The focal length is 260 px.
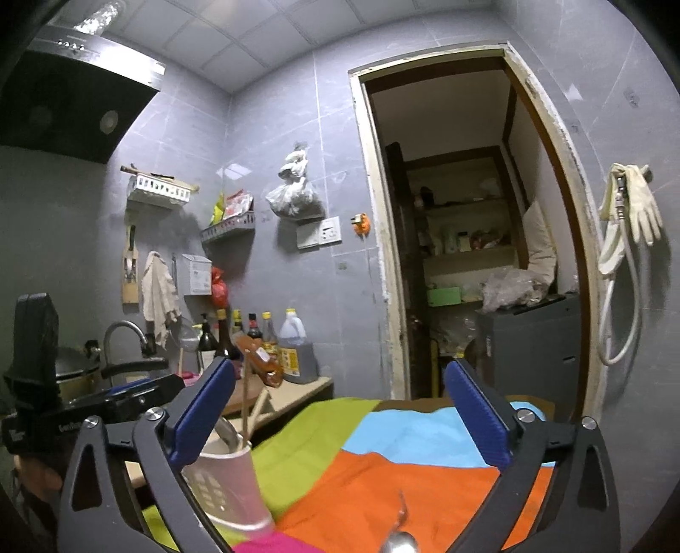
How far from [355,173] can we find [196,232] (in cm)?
72.5

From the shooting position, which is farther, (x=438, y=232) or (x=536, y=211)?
(x=438, y=232)

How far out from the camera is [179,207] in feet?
3.100

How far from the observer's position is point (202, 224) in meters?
1.058

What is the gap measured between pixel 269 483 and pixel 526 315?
3.615 ft

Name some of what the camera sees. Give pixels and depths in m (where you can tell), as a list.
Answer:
- cloth (382,480): 0.286 m
- spoon (401,542)
- holder (229,489): 0.191 m

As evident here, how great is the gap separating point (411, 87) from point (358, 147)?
0.974 metres

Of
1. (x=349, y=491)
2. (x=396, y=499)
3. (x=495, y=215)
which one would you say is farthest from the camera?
(x=495, y=215)

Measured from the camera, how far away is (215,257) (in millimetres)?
1110

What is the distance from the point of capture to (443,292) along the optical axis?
5.893 ft

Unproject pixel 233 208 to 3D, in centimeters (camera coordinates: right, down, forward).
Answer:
(-43.4, -31.7, 100.2)

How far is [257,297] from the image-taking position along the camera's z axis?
102.6 cm

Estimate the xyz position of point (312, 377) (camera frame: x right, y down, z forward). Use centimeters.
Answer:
(-8.3, 31.5, 83.9)

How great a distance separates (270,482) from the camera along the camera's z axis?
0.300 m

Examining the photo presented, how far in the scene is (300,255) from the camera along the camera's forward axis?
37.11 inches

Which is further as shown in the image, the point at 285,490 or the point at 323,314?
the point at 323,314

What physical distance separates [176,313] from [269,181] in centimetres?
66.2

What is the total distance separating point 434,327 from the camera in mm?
1927
